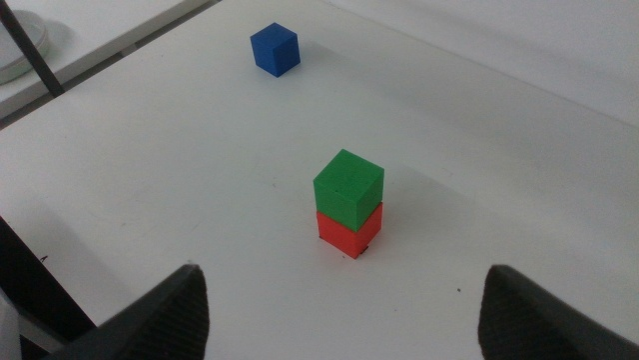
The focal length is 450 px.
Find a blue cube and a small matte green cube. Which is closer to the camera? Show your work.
Blue cube: pixel (274, 40), depth: about 65.2 cm
Small matte green cube: pixel (349, 181), depth: about 42.9 cm
Depths: 42.9 < 65.2
Closer to the camera: small matte green cube
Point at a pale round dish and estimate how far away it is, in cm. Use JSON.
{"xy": [14, 63], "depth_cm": 71.0}
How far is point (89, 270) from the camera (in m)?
0.506
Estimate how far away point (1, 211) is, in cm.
56.4
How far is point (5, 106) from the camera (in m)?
0.696
